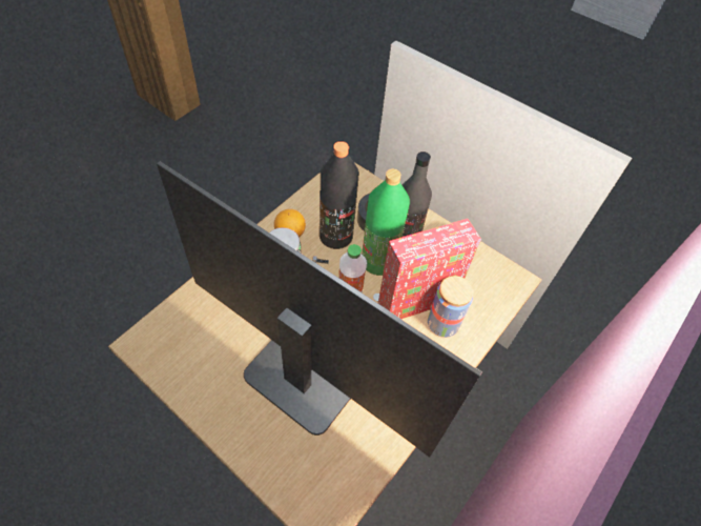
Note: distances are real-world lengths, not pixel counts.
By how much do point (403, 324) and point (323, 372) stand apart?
0.372 meters

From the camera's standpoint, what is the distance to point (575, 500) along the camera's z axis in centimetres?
55.8

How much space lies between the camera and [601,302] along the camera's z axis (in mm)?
2173

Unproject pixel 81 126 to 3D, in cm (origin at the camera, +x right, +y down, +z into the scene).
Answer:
(-129.4, -65.4, 257.0)

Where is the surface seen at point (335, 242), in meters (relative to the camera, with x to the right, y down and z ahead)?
(-0.037, -0.051, 1.366)

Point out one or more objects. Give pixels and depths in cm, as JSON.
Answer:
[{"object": "box", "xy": [425, 266], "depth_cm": 112.1}, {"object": "bottle", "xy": [384, 220], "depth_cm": 117.6}, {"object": "monitor", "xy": [316, 328], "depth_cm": 95.0}]

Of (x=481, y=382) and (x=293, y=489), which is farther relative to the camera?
(x=481, y=382)

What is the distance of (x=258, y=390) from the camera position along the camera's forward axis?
1.161 m

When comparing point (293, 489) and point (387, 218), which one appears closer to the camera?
point (293, 489)

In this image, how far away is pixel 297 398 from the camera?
1157mm

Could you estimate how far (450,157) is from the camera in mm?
1599

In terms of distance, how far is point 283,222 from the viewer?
1342 mm

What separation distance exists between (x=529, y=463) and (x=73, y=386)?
1522 mm

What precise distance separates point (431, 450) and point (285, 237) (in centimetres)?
56.7

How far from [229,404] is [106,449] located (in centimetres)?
85.5

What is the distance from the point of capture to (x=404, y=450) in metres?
1.120

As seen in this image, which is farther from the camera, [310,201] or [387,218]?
[310,201]

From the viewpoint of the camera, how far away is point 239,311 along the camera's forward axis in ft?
3.779
